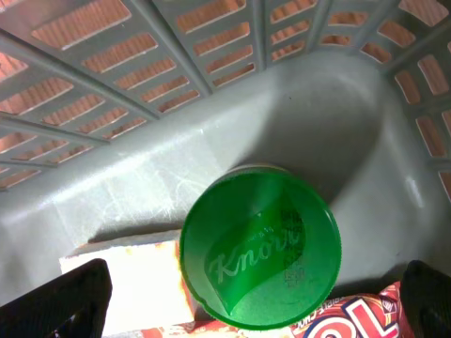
To slide the red snack packet near column 364, row 315 away from the green cap near column 259, row 240, which way should I push it, right or left, from the camera's view?
Answer:
Right.
If the red snack packet near column 364, row 315 were moved across to the opposite side of the gripper, which way would it go in the image, right or left?
Answer:
Left.
If a cord tied at the lens exactly reached the green cap near column 259, row 240, would it be too short for the red snack packet near column 364, row 315?
Answer:
Yes.
